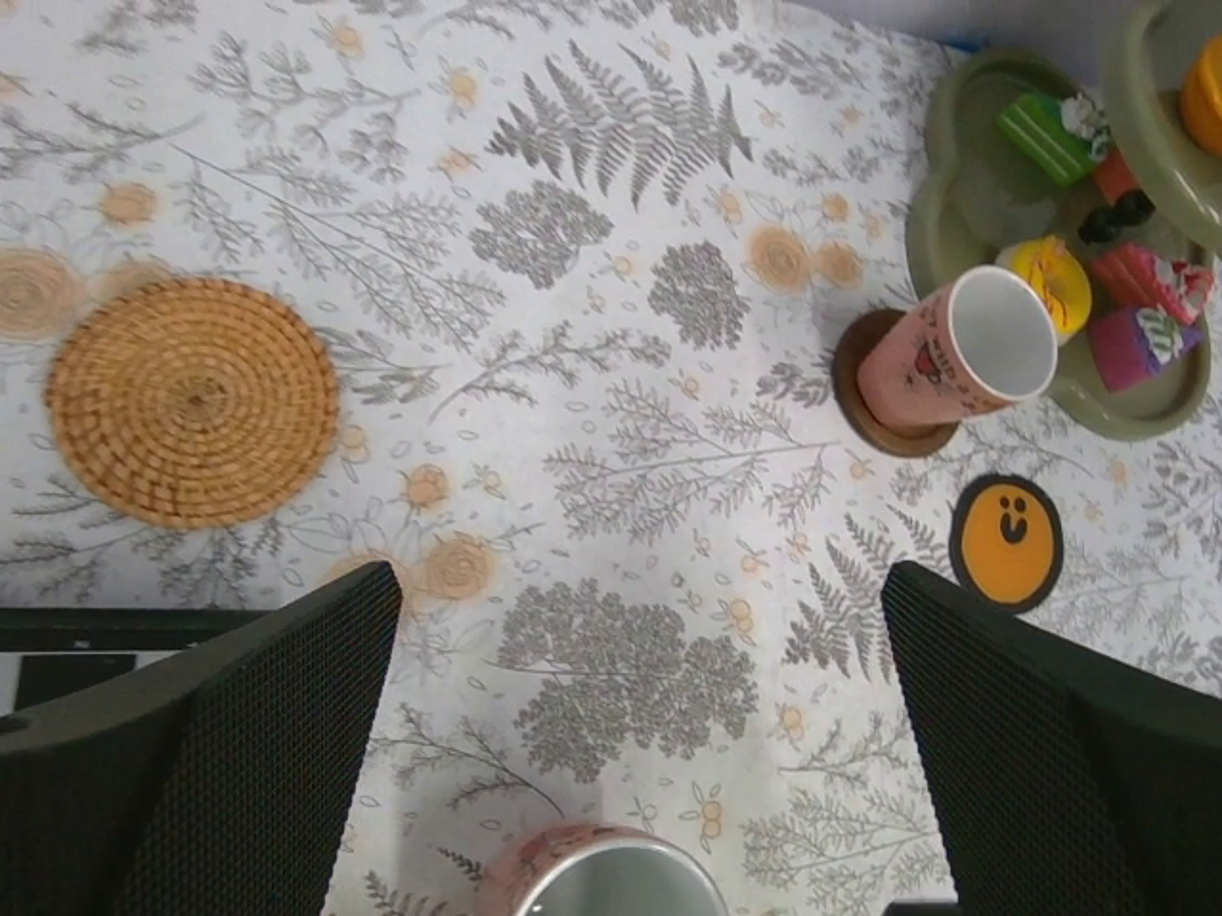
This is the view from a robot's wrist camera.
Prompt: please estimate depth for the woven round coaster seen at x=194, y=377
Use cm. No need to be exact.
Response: 34 centimeters.

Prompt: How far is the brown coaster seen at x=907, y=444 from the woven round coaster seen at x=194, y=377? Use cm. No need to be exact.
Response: 36 centimeters.

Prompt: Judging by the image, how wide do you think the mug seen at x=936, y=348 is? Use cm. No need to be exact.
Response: 6 centimeters.

